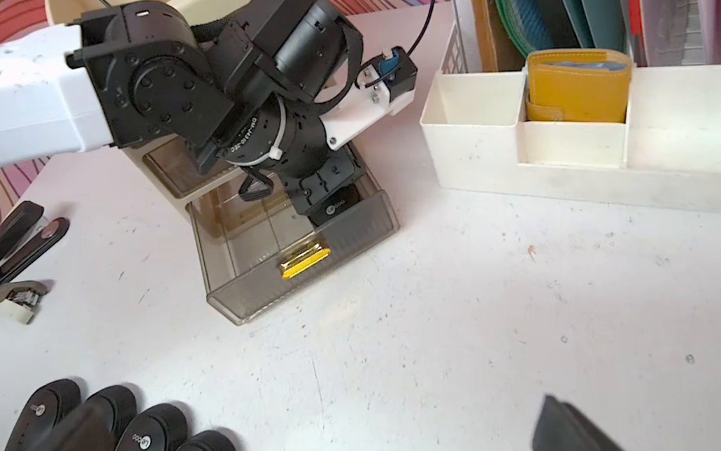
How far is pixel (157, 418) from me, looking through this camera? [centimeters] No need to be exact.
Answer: 44 cm.
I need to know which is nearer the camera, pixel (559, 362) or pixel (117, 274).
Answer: Pixel (559, 362).
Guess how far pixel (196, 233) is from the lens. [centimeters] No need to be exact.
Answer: 49 cm.
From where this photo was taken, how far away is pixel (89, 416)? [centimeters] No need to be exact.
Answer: 9 cm.
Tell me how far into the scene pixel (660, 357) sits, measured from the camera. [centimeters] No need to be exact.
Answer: 37 cm.
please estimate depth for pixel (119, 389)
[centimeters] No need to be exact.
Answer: 47 cm.
